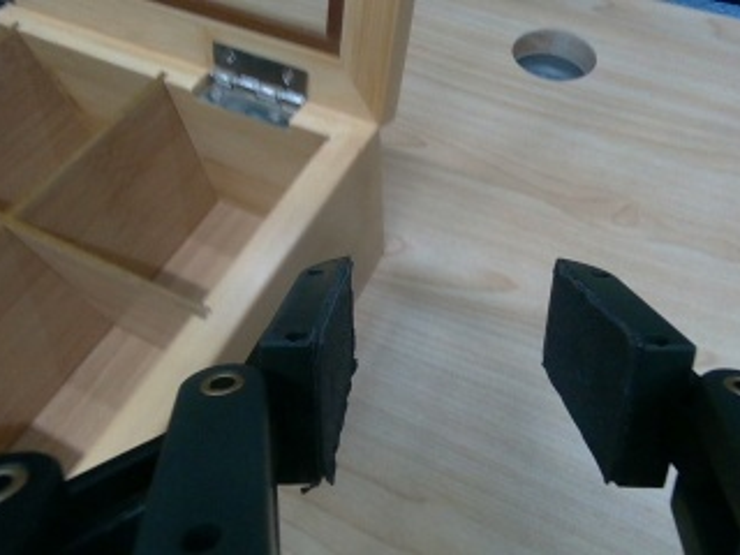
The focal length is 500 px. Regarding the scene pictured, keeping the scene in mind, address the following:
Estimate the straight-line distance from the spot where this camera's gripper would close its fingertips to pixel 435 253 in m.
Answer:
0.114

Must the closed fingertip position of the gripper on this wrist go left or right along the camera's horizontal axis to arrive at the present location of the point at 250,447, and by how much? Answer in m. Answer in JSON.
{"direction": "left", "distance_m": 0.029}

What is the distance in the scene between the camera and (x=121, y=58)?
18.6 centimetres

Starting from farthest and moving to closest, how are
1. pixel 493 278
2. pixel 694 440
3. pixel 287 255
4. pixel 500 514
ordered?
pixel 493 278 > pixel 500 514 > pixel 287 255 > pixel 694 440

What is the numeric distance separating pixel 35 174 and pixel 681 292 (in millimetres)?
283

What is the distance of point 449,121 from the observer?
26.6cm

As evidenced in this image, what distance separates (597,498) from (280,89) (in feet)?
0.580

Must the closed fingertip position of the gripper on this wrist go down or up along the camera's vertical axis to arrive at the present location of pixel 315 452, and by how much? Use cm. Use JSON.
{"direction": "down", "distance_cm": 1.9}

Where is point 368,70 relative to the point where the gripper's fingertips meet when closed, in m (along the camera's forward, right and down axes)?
(0.046, -0.016, -0.071)

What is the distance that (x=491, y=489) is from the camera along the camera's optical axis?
17.1 centimetres

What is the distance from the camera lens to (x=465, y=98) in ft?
0.903

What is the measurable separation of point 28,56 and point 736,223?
1.020 ft

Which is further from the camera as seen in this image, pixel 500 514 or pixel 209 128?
pixel 209 128

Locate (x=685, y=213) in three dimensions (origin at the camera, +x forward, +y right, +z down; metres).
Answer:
(0.227, 0.149, -0.030)

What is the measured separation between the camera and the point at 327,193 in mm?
148

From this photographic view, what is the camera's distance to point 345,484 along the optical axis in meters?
0.175

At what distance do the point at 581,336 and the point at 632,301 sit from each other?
0.035 ft

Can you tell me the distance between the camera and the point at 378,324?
20.6cm

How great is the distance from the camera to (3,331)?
0.161 m

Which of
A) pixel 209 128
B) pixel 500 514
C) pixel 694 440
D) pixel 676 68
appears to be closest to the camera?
pixel 694 440

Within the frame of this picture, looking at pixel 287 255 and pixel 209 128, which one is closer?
pixel 287 255

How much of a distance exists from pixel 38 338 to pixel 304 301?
0.442 ft

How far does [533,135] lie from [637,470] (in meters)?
0.215

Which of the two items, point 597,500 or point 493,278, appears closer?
point 597,500

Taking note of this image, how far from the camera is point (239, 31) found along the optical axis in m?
0.168

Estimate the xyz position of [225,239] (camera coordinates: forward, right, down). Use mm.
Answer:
(223, -62, -17)

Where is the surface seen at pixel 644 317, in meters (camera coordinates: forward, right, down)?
(0.076, 0.043, 0.006)
